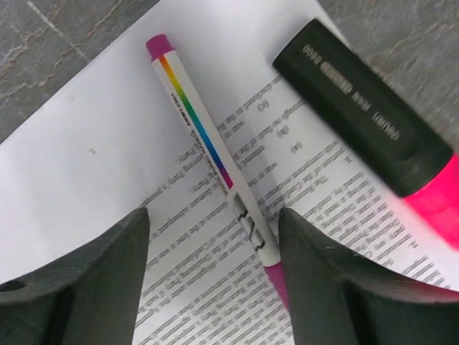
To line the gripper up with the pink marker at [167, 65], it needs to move 1.7 centimeters left.
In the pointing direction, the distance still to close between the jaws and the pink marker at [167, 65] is 3.9 centimeters.
